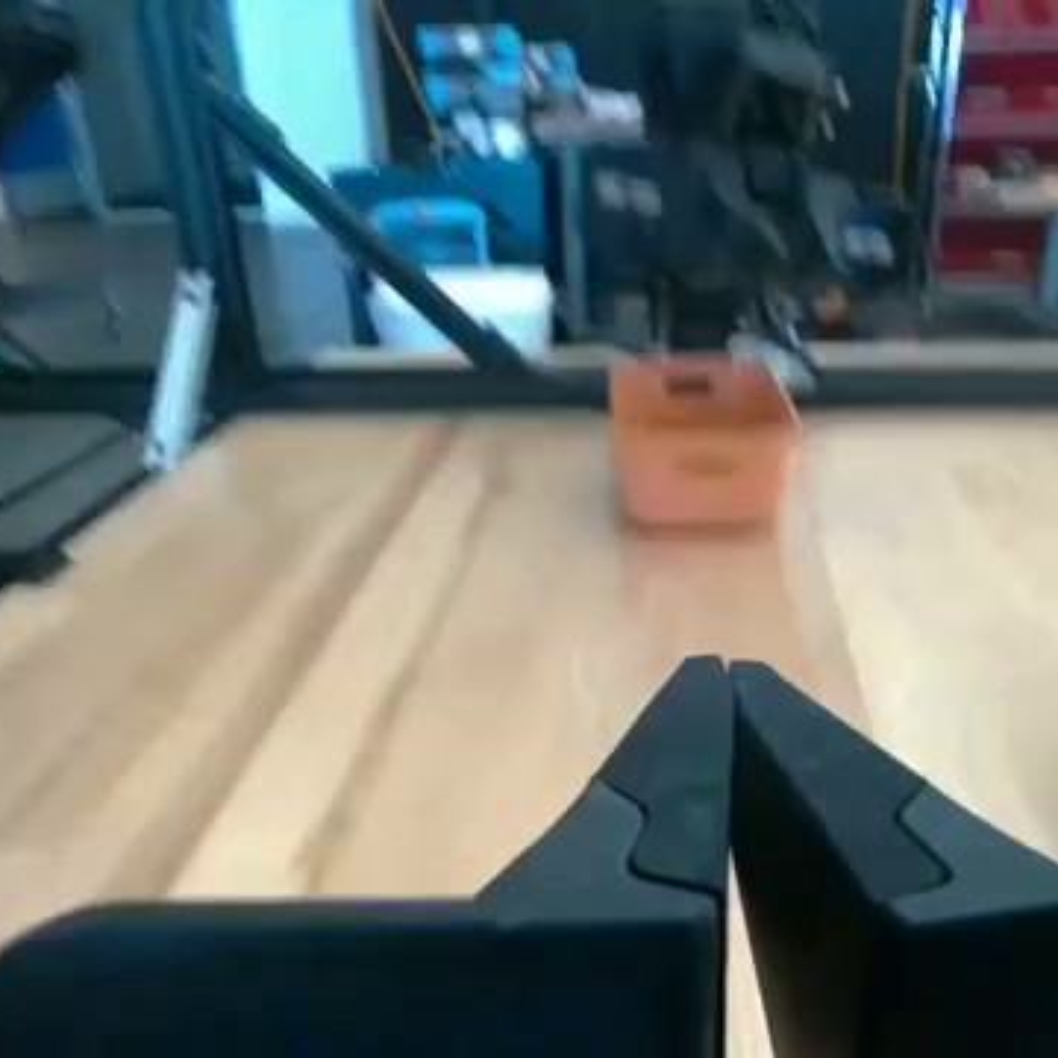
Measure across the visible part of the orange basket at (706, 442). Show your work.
Physical span ≈ 9.6 cm
Edges: (612, 442), (794, 442)
Apparent span = 794 - 612 = 182 px
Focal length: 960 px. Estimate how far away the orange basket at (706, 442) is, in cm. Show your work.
Depth = focal length · physical span / apparent span = 960 · 9.6 / 182 = 50.6 cm
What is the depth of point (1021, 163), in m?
3.549
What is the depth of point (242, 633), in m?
0.441
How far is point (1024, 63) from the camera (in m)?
3.413
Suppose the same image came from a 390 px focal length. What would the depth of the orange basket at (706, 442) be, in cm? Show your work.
Depth = focal length · physical span / apparent span = 390 · 9.6 / 182 = 20.6 cm
